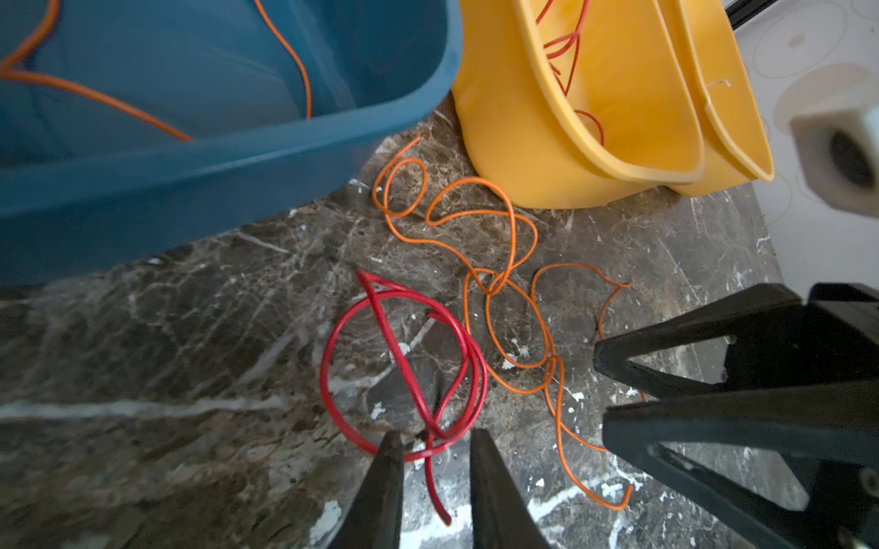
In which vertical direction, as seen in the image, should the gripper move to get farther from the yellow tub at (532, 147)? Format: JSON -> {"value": "down"}
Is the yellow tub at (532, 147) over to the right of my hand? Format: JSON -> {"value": true}
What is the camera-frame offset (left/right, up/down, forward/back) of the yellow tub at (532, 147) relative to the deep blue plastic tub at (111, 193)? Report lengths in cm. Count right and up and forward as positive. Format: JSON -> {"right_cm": 9.0, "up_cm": 4.2, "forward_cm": 9.3}
